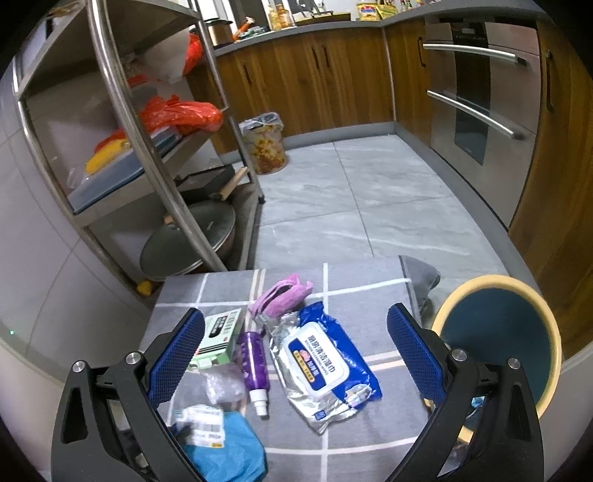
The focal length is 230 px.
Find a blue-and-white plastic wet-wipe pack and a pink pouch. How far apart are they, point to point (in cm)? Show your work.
Blue-and-white plastic wet-wipe pack: at (326, 379), depth ≈ 24.1 cm
Pink pouch: at (287, 293), depth ≈ 32.5 cm
Gap across the image ≈ 10.5 cm
Depth gap = 32.5 − 24.1 = 8.4 cm
Straight-line distance = √(gap across the image² + depth gap²) = √(10.5² + 8.4²) = 13.4 cm
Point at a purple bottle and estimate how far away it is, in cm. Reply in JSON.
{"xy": [254, 367], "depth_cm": 27.5}
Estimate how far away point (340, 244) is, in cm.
74.7
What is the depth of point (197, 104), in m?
0.496
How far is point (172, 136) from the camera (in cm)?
40.8
